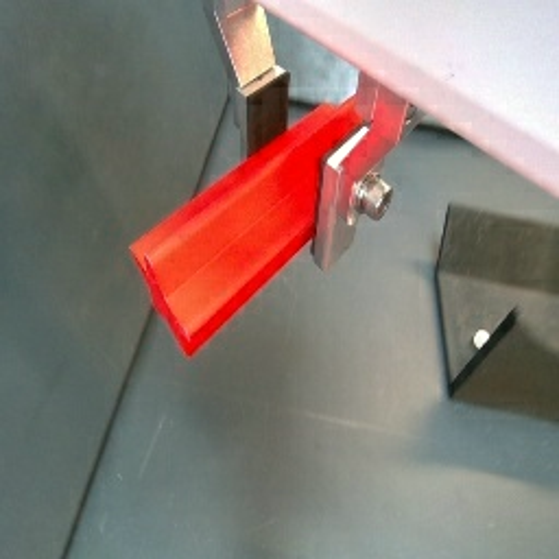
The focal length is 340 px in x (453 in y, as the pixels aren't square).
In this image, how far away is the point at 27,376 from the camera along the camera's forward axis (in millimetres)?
174

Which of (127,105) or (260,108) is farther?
(127,105)

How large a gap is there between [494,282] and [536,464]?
100 millimetres

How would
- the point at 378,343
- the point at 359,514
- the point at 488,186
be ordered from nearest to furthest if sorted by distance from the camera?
1. the point at 359,514
2. the point at 378,343
3. the point at 488,186

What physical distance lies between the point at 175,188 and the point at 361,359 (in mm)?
175

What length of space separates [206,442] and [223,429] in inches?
0.47

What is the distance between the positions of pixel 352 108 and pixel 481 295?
17.6 cm

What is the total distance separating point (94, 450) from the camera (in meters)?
0.193

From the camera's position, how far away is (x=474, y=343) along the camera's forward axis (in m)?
0.235

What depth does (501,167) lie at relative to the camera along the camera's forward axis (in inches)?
13.43

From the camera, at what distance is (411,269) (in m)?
0.275

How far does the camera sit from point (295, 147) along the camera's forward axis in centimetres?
13.6

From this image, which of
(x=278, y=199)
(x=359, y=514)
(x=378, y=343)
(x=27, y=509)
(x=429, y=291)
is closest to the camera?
(x=278, y=199)

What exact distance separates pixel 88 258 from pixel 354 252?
194mm

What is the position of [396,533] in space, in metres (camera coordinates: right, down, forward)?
(0.069, 0.106, 0.189)

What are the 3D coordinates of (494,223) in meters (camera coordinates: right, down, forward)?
(0.168, -0.033, 0.257)

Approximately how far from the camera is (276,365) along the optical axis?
0.759 ft

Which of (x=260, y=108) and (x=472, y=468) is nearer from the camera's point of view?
(x=260, y=108)

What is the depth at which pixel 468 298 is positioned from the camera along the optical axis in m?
0.257

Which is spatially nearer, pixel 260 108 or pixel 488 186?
pixel 260 108

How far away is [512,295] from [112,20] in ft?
1.123

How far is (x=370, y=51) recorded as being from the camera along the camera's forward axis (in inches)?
2.94

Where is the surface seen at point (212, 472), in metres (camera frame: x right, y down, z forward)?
(-0.035, 0.084, 0.199)
